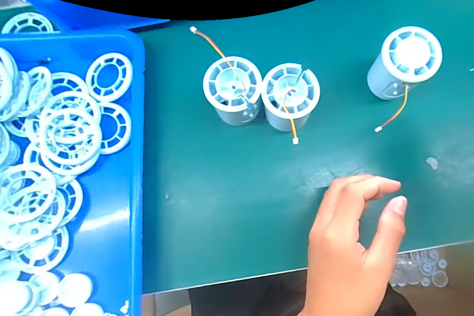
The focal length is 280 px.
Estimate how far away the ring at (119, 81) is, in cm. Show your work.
Edges: (109, 52), (109, 102)
Real size: about 5.5 cm
Size in pixels = 102 - 52 = 50 px
Depth = focal length * real size / size in pixels = 280 * 5.5 / 50 = 30.8 cm
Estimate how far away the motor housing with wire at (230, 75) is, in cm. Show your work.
Edges: (190, 26), (250, 122)
Real size: about 11.7 cm
Size in pixels = sqrt((250 - 190)^2 + (122 - 26)^2) = 113 px
Depth = focal length * real size / size in pixels = 280 * 11.7 / 113 = 29.0 cm
